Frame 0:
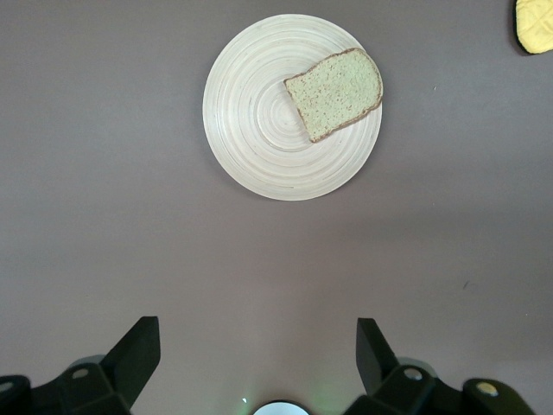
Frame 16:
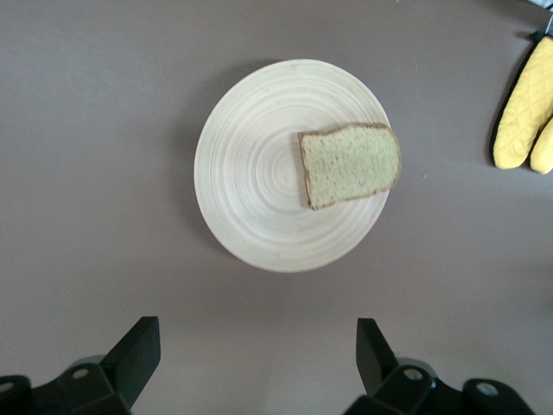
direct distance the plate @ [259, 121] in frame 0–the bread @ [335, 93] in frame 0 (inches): 5.5
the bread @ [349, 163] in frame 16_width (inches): 5.7
